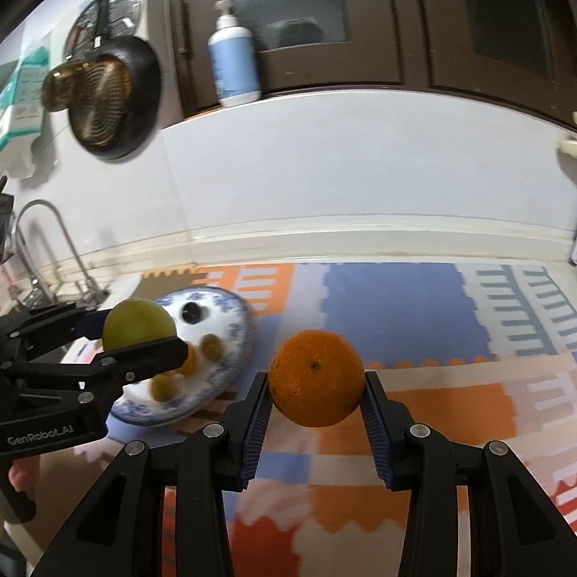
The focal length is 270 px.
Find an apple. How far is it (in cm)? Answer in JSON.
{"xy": [139, 326], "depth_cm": 13.7}
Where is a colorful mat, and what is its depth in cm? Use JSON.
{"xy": [400, 302], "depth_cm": 31.8}
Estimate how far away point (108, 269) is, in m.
0.471
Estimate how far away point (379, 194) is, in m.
0.359
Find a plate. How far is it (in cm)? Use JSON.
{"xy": [241, 311], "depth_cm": 31.6}
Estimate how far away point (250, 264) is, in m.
0.408
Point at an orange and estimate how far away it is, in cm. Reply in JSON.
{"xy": [315, 377], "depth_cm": 9.5}
